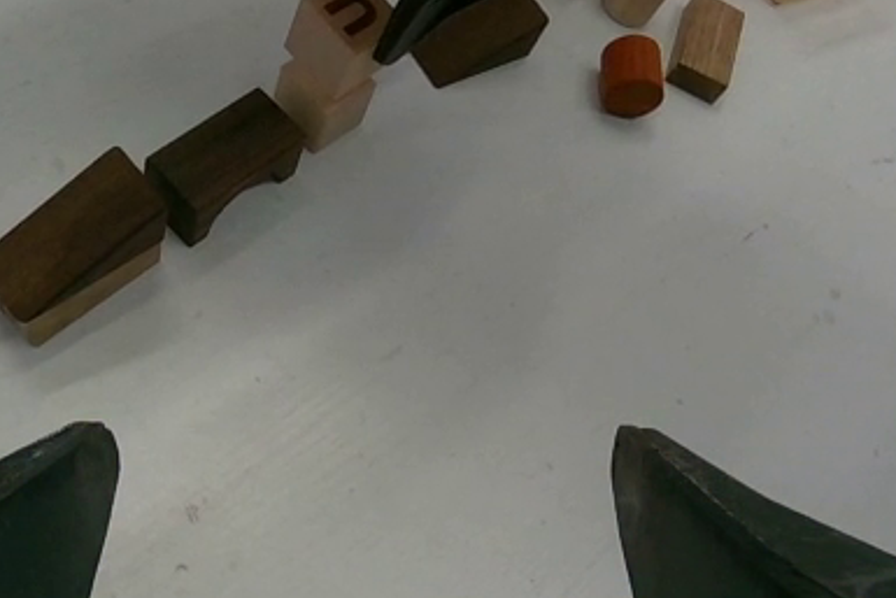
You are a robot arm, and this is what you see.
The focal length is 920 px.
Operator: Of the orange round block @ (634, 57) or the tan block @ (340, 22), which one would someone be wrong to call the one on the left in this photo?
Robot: The orange round block
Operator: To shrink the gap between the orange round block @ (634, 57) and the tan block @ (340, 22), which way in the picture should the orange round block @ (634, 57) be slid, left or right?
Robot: Left
